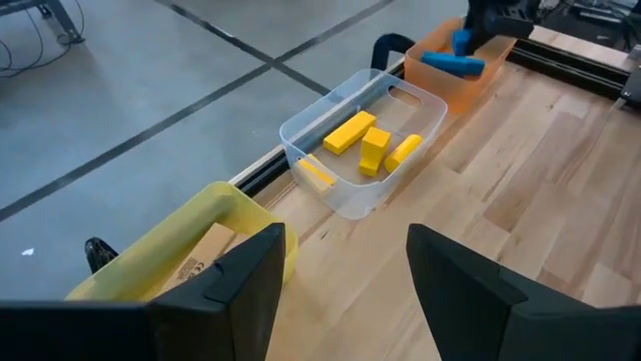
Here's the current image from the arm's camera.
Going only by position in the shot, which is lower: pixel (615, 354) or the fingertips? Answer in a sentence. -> Pixel (615, 354) is lower in the shot.
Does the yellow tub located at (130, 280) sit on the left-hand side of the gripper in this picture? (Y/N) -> Y
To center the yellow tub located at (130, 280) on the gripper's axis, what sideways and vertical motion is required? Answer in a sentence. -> The sideways and vertical offset from the gripper's axis to the yellow tub located at (130, 280) is 0.206 meters left and 0.149 meters down.
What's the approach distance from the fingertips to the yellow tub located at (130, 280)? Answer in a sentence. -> The gripper's remaining advance to be level with the yellow tub located at (130, 280) is 0.177 meters.
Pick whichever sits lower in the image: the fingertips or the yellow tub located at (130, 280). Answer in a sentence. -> The yellow tub located at (130, 280) is lower in the image.
